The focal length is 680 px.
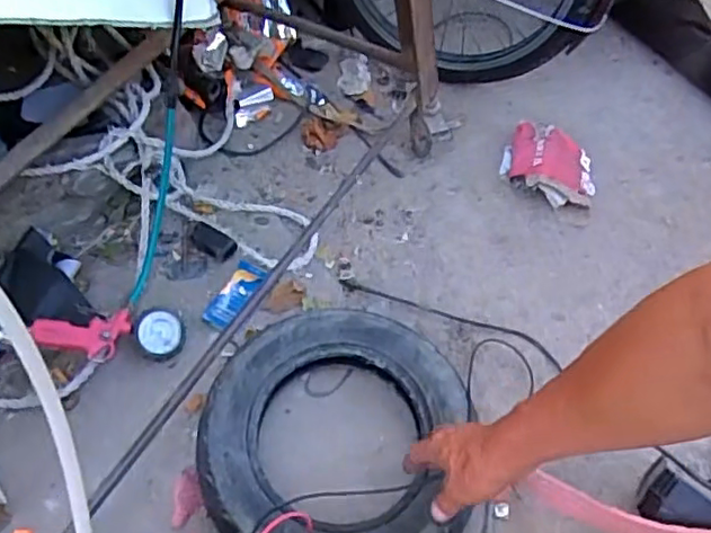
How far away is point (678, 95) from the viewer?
4.157 ft

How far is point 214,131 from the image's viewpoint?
42.71 inches

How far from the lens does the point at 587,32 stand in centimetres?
106.5

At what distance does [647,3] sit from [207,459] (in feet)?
3.928

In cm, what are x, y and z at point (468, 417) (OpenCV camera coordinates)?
(13.1, 17.4, 81.4)

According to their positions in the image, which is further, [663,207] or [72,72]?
[663,207]

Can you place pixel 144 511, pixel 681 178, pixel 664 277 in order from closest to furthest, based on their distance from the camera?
1. pixel 144 511
2. pixel 664 277
3. pixel 681 178

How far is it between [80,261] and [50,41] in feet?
1.028

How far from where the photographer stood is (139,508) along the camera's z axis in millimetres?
795

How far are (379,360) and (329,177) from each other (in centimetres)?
35.2

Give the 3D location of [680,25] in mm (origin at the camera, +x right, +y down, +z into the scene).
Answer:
(643, -479, 1331)

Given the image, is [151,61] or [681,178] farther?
[681,178]

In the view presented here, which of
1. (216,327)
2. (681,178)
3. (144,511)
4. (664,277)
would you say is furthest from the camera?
(681,178)

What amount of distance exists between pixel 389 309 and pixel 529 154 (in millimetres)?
369

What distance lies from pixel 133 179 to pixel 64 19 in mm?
258

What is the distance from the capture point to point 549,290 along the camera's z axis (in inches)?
39.80

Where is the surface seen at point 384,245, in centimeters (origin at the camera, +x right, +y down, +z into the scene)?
(4.3, -3.3, 101.9)

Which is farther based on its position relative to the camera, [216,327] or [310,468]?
[216,327]

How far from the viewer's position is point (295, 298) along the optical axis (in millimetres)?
952

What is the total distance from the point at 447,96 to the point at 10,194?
2.416 feet

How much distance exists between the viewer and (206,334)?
0.915 metres

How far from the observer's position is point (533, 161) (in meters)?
1.085

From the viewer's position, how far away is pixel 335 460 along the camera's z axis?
2.763ft
